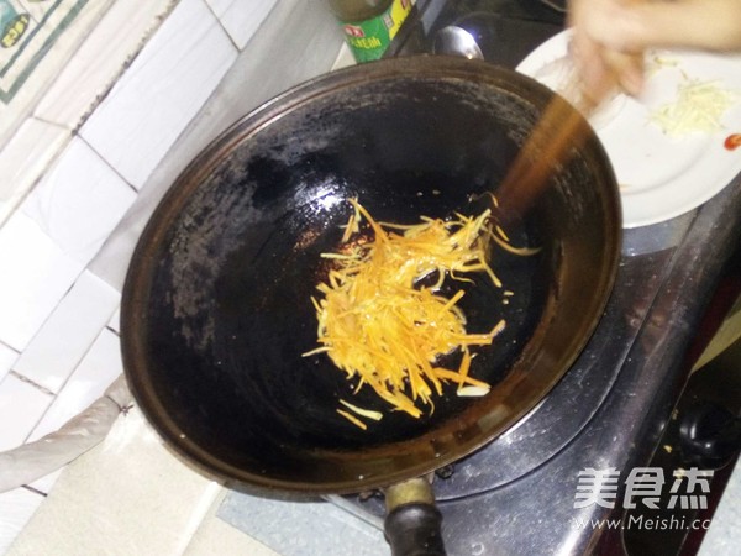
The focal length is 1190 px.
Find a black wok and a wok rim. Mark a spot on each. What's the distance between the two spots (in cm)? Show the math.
Black wok: pixel (274, 265), depth ≈ 85.6 cm
Wok rim: pixel (214, 160), depth ≈ 82.9 cm
Gap in the image plane ≈ 8.3 cm
Depth gap = 85.6 − 82.9 = 2.7 cm
Straight-line distance = √(gap in the image plane² + depth gap²) = √(8.3² + 2.7²) = 8.7 cm
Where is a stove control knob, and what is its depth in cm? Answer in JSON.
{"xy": [709, 435], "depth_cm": 80.1}
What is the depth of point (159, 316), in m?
0.793
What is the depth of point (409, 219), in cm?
86.1
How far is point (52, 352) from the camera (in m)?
0.872
